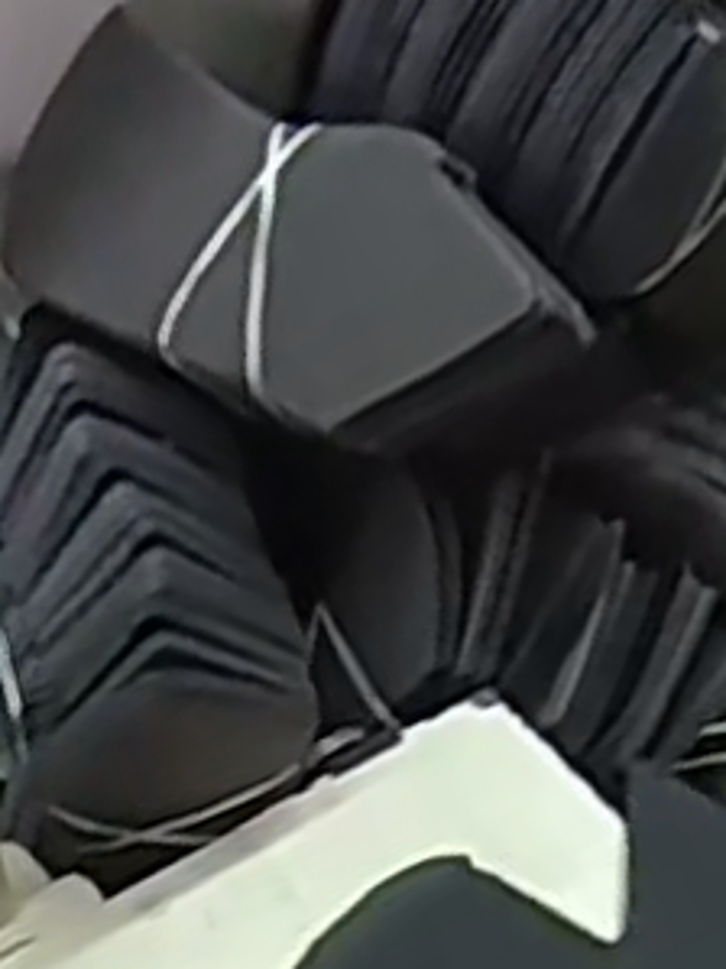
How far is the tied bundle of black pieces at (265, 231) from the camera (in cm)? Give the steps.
Opposite edges: (40, 111), (569, 374)
Actual span: about 16.5 cm
Span in the image = sqrt((569 - 40)^2 + (374 - 111)^2) = 591 px
Focal length: about 1970 px
Distance from the camera = focal length * actual span / span in the image = 1970 * 16.5 / 591 = 55.0 cm
